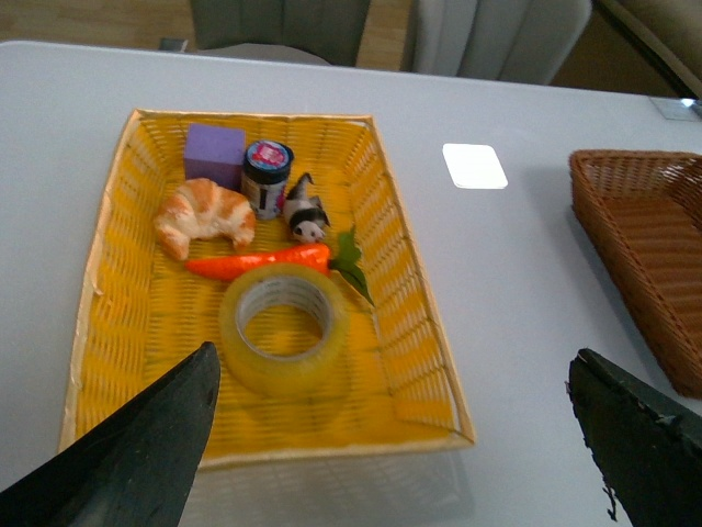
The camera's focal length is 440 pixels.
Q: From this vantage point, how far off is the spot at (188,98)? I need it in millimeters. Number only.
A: 604
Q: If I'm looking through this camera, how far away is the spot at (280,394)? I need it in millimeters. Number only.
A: 355
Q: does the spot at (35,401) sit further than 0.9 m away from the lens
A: No.
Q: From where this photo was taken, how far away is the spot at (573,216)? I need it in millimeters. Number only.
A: 588
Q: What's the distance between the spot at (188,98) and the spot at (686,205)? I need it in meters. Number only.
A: 0.725
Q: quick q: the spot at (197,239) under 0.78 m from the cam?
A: Yes.
